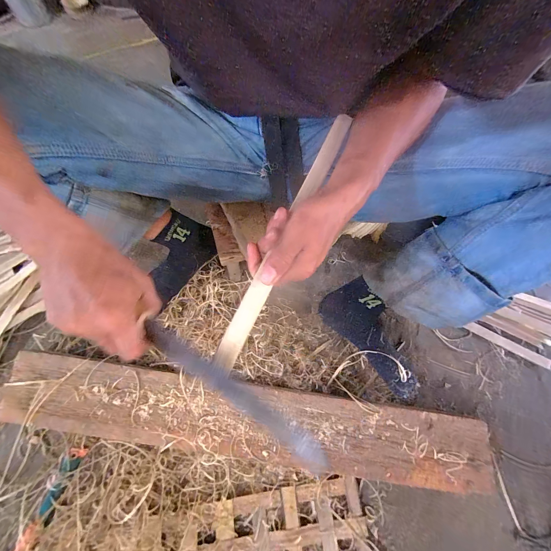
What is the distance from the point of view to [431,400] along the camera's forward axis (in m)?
0.49

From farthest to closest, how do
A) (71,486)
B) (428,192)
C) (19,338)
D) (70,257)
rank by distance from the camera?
(19,338)
(71,486)
(428,192)
(70,257)

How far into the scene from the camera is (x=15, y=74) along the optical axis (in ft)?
0.76

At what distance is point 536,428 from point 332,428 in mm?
404

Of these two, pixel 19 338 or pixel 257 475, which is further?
pixel 19 338

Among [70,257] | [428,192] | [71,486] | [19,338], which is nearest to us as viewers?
[70,257]

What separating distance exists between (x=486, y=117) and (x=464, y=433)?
1.587 feet

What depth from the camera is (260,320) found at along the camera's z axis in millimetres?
526

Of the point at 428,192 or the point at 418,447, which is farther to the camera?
the point at 418,447

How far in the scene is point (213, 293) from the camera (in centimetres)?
54.0

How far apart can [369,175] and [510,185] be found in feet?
0.59

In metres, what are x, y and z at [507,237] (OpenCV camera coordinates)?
(0.282, -0.047, 0.306)

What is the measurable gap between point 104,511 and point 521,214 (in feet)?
2.28

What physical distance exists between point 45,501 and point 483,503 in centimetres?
70.1

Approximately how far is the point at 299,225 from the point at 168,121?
8.97 inches

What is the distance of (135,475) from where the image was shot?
0.42 metres

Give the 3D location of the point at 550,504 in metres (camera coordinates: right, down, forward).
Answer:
(0.475, 0.396, 0.437)

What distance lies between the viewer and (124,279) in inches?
9.34

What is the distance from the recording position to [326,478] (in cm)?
42.5

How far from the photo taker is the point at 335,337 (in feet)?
1.75

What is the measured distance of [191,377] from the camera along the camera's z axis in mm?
436

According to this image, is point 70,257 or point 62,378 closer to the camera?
point 70,257

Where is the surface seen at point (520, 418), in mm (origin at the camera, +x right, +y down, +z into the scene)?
(470, 274, 485)
